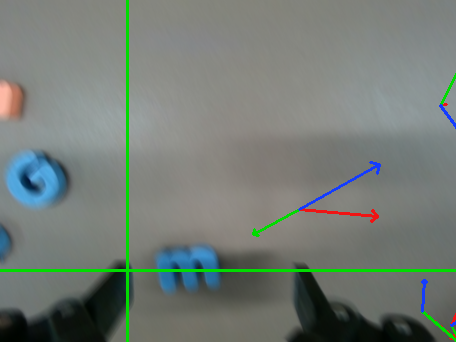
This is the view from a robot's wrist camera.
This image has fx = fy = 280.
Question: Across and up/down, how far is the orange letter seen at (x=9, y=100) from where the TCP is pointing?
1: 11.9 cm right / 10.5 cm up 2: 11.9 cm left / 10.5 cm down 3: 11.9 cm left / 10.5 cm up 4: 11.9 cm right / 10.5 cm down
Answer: 3

